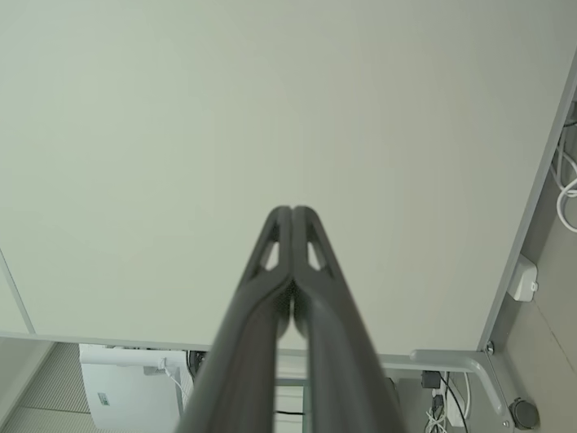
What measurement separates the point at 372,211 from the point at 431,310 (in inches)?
12.77

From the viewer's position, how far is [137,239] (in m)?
0.89

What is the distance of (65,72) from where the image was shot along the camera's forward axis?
698mm

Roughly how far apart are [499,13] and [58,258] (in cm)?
102.4

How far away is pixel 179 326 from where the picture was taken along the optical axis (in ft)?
3.39

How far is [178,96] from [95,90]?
15.2cm

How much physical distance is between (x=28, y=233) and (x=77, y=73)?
0.41 m

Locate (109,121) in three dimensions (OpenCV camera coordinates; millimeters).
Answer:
(-338, -179, 746)

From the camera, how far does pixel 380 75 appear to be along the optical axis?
67.8cm

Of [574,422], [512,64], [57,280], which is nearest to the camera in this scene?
[512,64]

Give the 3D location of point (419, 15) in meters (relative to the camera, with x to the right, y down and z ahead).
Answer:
(0.212, -0.326, 0.625)

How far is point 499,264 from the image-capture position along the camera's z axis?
0.88 m

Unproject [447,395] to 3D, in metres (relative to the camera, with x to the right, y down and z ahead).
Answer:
(0.561, 0.636, 1.418)

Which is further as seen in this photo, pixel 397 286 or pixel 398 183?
pixel 397 286

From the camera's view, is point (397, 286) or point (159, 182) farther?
point (397, 286)

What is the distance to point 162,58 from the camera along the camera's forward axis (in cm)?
68.0

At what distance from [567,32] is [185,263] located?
867 mm

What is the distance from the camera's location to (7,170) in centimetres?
80.8

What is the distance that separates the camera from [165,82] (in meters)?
0.70

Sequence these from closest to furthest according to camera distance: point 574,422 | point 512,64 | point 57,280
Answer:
point 512,64
point 574,422
point 57,280

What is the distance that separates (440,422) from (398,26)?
1404mm

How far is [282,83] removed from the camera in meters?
0.69
